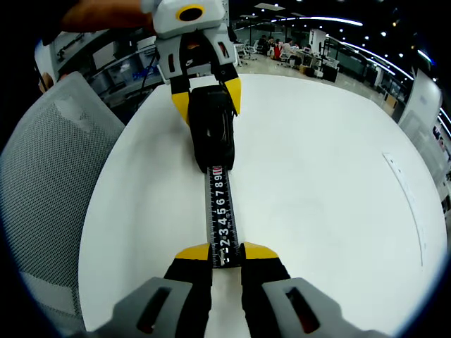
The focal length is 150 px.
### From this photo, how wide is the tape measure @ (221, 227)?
24 millimetres wide.

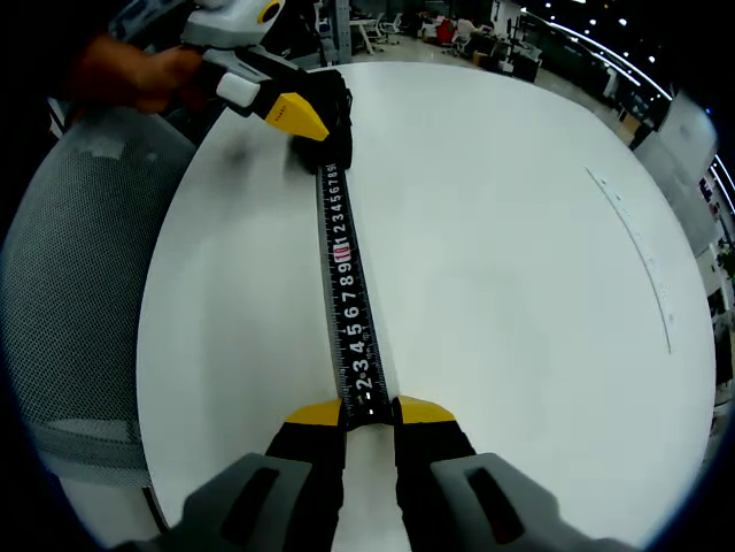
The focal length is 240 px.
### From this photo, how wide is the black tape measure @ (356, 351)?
25 millimetres wide.

